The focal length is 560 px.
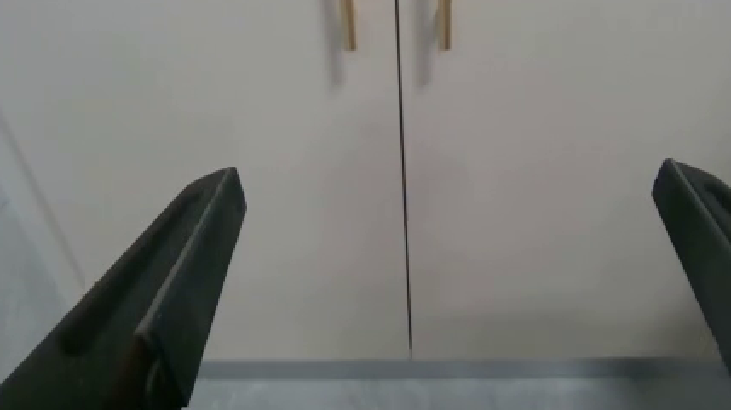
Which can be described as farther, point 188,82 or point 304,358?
point 304,358

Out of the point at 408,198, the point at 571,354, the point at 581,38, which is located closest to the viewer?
the point at 581,38

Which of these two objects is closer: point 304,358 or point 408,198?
point 408,198

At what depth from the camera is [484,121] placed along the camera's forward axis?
1.763 feet

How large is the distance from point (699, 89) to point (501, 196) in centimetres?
21.8

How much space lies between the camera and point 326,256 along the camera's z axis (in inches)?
26.14

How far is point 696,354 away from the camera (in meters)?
0.743

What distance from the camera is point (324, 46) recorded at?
500 millimetres

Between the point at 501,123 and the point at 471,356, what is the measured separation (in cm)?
37.9

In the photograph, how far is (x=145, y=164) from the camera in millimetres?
591

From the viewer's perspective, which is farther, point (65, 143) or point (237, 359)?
point (237, 359)

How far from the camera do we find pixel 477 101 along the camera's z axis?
1.721 ft

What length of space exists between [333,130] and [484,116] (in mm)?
150

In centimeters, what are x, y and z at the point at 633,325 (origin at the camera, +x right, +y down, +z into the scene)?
(36.0, 16.3, 71.6)

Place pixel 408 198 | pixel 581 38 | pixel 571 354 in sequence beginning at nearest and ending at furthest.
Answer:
pixel 581 38
pixel 408 198
pixel 571 354

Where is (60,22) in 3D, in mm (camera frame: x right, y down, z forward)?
(-265, -159, 502)

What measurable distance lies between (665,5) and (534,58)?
4.64 inches

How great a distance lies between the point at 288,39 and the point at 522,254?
1.173 ft

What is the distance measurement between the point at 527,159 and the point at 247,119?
0.928ft

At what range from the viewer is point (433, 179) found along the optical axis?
0.585m

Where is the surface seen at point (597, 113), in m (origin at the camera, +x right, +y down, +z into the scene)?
(0.226, -0.090, 0.524)

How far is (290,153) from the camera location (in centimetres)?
57.5

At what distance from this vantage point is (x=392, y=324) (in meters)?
0.740
